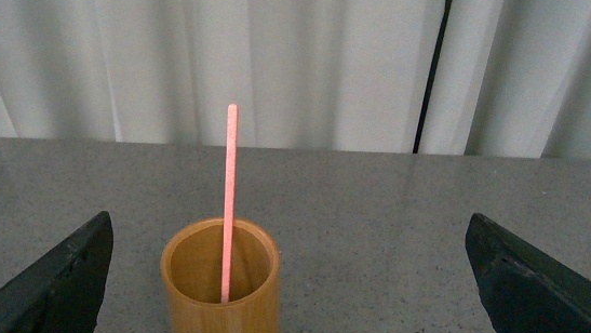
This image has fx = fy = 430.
Is the holder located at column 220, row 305 leftward or rightward of the gripper? -> Left
Depth reading at the holder in centimeters? -> 26.1 cm
From the hand camera, give the holder's vertical offset from the gripper centerline. I need it in centimeters. -> Down 15.4 cm
